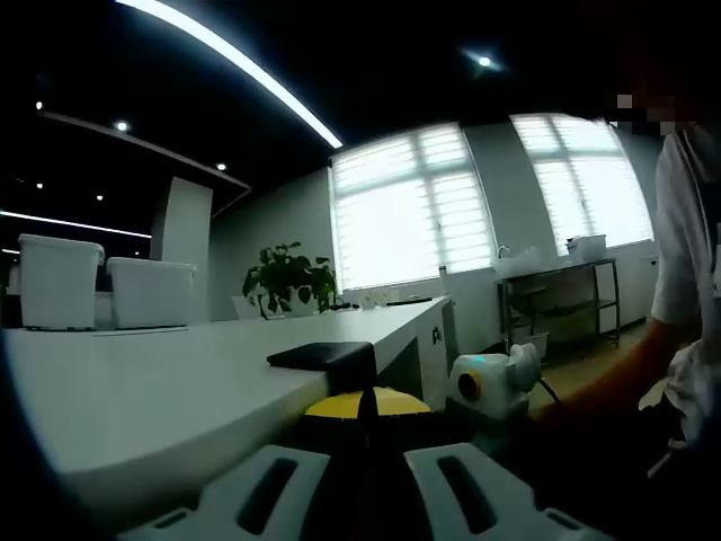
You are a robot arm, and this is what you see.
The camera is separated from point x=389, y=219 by 260cm.
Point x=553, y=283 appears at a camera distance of 165cm.
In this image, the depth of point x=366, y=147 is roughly 281cm.
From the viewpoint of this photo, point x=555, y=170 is 178cm away.
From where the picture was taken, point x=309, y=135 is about 271cm away.
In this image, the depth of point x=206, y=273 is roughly 272cm.
